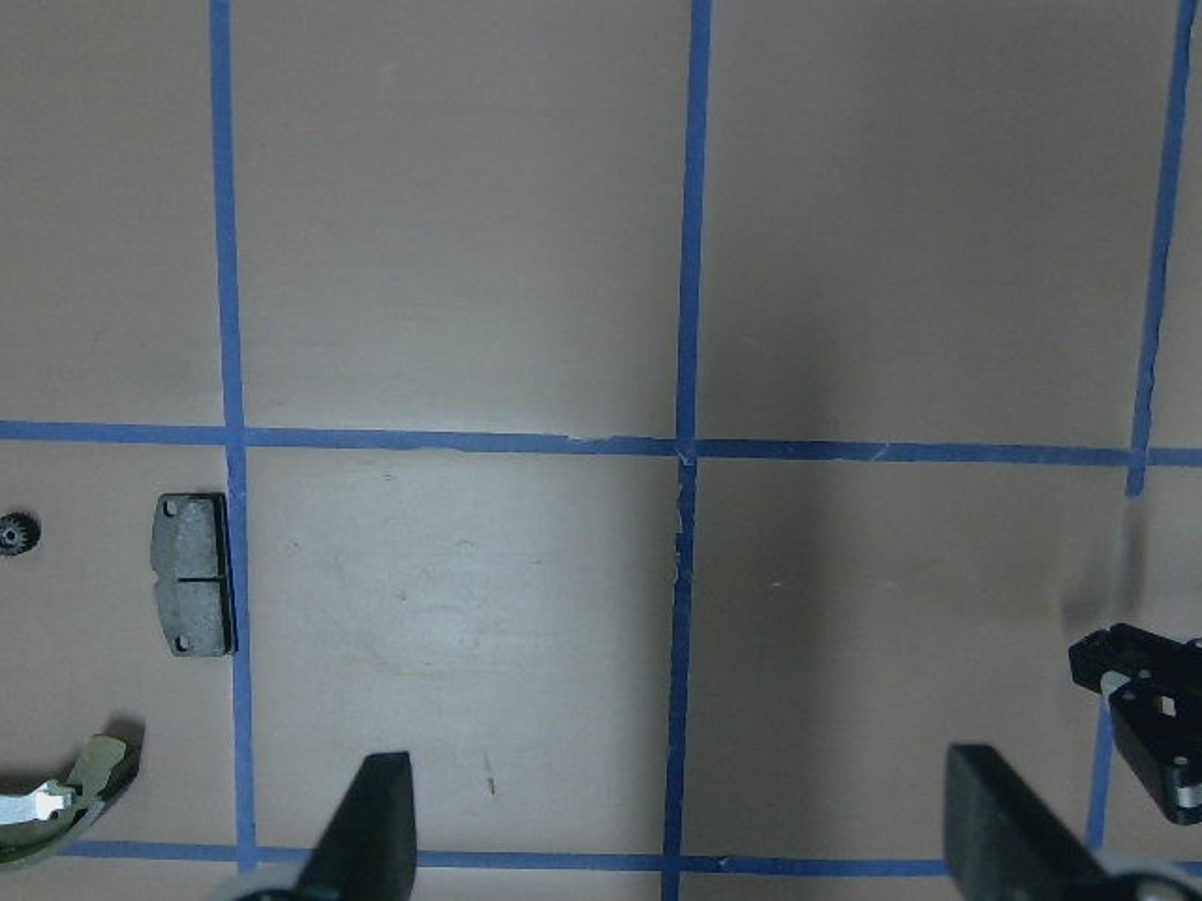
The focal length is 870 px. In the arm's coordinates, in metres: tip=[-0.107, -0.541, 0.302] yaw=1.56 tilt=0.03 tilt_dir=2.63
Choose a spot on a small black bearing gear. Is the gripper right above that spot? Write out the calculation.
Small black bearing gear: pixel (19, 526)
Where the gripper would land: (625, 509)
Gap right in the image ~ -0.323 m
Gap up in the image ~ 0.000 m
Image right, in the arm's axes = (cos(yaw), sin(yaw)) = (cos(1.56), sin(1.56)) = (0.011, 1.000)
Image up, in the arm's axes = (-sin(yaw), cos(yaw)) = (-1.000, 0.011)
Move = gap right * image right + gap up * image up = -0.323 * (0.011, 1.000) + 0.000 * (-1.000, 0.011) = (-0.004, -0.323) m
New position = tip + move = (-0.107, -0.541) + (-0.004, -0.323) = (-0.111, -0.864) m
Distance to move = sqrt((-0.004)**2 + (-0.323)**2) = 0.323 m
Lined up (within 0.02 m)? 0.323 >= 0.02, so no
